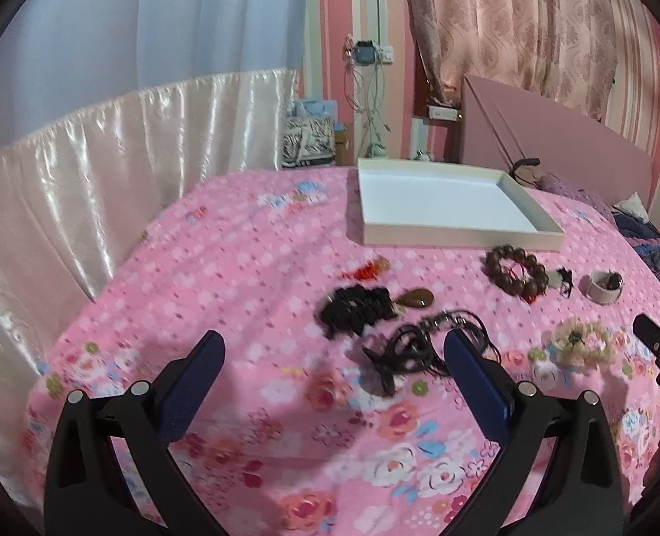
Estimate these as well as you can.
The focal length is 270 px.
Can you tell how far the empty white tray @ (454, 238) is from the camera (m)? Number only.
0.318
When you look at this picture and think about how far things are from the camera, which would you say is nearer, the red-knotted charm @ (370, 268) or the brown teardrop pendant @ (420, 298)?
brown teardrop pendant
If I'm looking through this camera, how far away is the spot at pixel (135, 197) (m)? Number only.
0.343
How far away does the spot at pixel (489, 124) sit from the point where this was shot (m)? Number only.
0.982
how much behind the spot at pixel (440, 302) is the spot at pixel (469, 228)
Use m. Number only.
0.044
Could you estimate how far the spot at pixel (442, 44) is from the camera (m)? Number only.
0.840
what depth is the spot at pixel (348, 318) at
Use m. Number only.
0.229
